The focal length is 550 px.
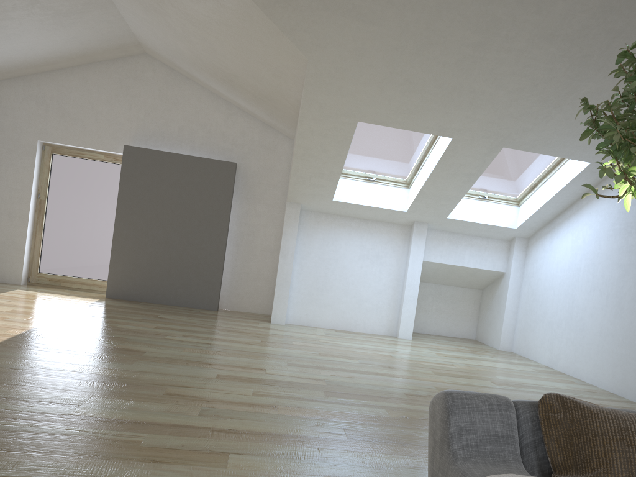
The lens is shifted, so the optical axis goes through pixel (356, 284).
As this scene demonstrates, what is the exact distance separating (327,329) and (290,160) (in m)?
2.76

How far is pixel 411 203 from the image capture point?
7477mm

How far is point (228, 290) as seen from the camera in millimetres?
8631

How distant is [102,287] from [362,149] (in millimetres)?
4634

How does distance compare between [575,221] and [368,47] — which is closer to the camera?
[368,47]

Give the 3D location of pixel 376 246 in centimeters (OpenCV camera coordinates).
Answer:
(29, -56, 807)

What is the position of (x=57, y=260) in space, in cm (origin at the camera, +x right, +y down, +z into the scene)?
(-457, -36, 844)

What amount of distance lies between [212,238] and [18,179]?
2.94 meters

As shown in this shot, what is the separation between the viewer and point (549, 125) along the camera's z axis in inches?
222

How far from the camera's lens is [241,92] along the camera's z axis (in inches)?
295

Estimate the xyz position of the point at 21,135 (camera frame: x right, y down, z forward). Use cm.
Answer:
(-490, -217, 807)

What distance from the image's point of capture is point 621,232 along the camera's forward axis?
609 cm

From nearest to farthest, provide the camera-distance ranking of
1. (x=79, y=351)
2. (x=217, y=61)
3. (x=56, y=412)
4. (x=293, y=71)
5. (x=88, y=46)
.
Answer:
1. (x=56, y=412)
2. (x=79, y=351)
3. (x=293, y=71)
4. (x=217, y=61)
5. (x=88, y=46)

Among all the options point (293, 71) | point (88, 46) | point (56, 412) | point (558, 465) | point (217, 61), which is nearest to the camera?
point (558, 465)

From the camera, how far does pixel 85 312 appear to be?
21.2 ft

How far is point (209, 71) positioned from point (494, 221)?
4406mm

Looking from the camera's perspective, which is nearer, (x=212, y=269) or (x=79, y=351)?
(x=79, y=351)

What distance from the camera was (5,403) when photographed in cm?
295

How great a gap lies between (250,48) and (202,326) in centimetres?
316

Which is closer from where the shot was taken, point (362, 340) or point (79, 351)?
point (79, 351)

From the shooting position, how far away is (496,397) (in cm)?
152

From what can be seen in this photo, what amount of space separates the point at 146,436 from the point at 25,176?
699cm

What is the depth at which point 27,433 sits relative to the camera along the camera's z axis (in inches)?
102
